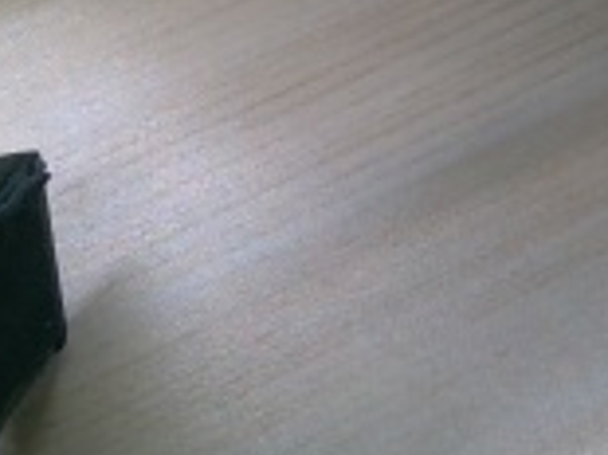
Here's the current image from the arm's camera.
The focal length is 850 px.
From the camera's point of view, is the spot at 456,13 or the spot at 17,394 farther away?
spot at 456,13
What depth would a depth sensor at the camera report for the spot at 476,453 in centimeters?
9.4
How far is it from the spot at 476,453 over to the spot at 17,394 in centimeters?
4.7
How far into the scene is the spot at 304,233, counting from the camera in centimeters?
10.5
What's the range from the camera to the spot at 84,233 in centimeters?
10.8
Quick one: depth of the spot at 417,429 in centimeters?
9.6
